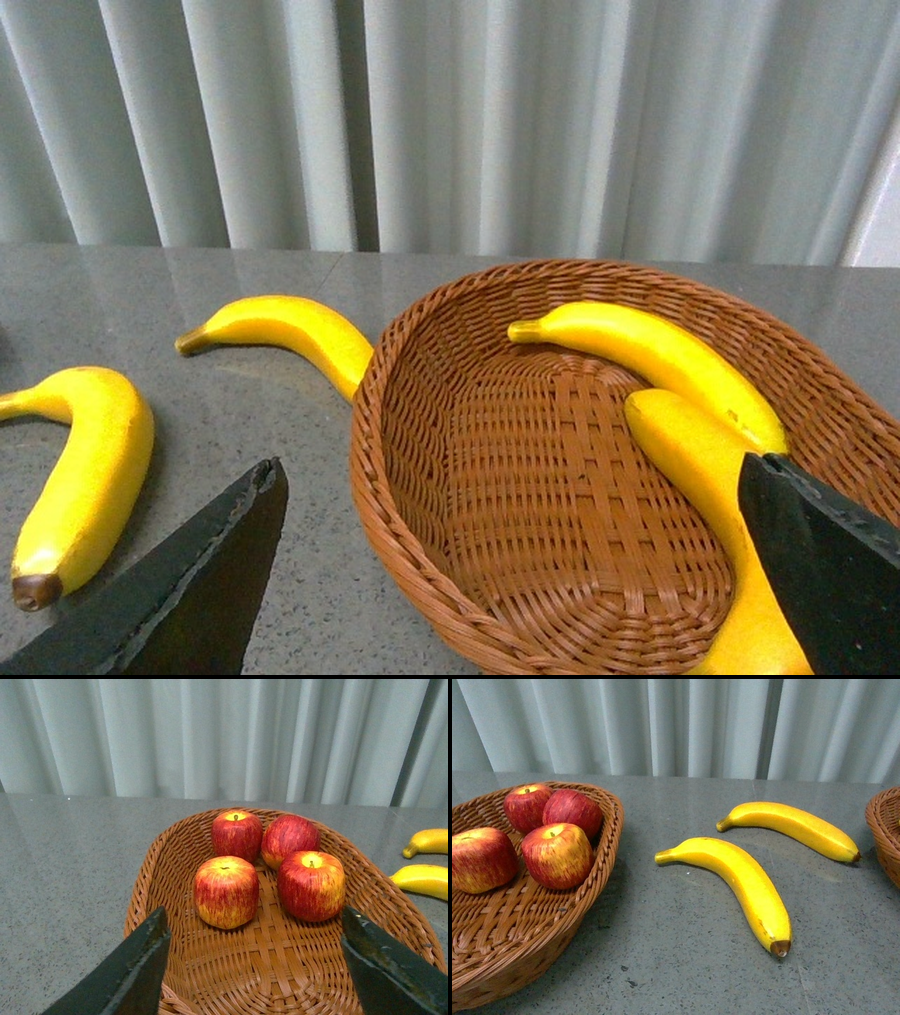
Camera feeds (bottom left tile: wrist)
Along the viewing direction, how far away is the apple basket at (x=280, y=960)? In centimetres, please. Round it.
25cm.
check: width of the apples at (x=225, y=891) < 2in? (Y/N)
N.
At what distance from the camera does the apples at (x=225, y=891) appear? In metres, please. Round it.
0.25m.
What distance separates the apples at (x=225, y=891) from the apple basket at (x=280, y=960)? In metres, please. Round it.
0.08m.
